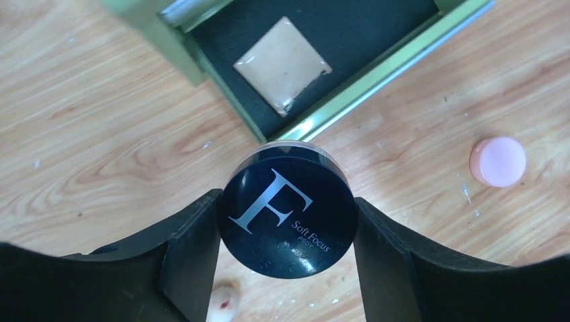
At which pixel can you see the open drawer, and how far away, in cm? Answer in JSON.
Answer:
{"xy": [383, 29], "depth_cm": 29.3}

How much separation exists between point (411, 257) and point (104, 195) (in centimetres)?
30.5

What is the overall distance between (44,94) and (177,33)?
0.19m

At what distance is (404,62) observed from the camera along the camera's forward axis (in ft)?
0.79

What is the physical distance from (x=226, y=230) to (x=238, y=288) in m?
0.20

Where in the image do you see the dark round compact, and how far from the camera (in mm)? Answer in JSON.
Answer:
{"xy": [288, 214], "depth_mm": 128}

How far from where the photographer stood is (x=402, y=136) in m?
0.31

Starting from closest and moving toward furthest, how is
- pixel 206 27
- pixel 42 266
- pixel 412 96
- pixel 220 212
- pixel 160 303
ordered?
pixel 42 266 < pixel 160 303 < pixel 220 212 < pixel 206 27 < pixel 412 96

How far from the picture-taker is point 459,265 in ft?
0.21

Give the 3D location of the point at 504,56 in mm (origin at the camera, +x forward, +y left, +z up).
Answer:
(321, -240, 121)

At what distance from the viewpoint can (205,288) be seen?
113 millimetres

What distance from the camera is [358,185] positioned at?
1.025 feet

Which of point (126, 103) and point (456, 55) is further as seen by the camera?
point (456, 55)

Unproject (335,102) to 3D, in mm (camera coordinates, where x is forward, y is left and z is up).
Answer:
(237, -37, 50)

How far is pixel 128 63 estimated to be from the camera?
28.3 cm

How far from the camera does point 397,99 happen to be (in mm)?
312

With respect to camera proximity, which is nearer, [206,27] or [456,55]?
[206,27]

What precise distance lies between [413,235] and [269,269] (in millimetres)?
71

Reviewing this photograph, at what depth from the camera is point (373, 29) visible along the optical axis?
0.29m
